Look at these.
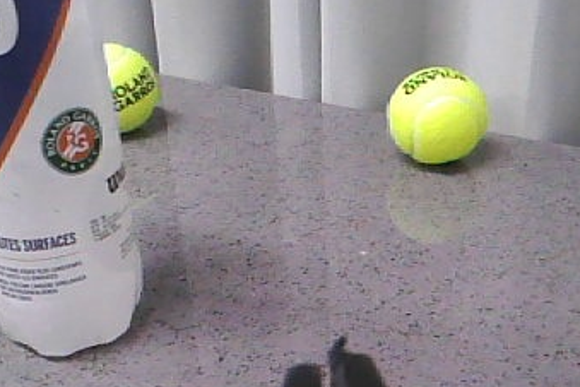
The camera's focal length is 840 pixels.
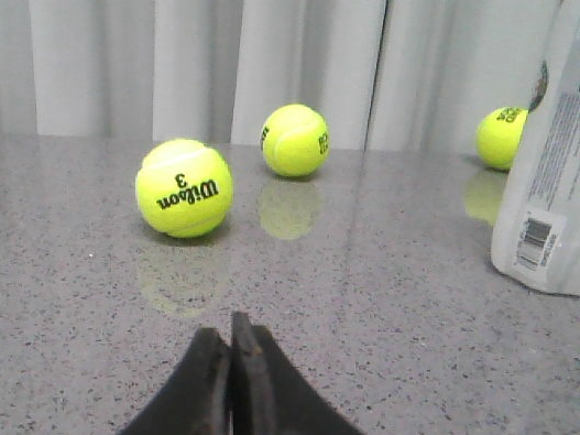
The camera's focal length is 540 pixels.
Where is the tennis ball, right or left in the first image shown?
Right
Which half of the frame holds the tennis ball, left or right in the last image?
Left
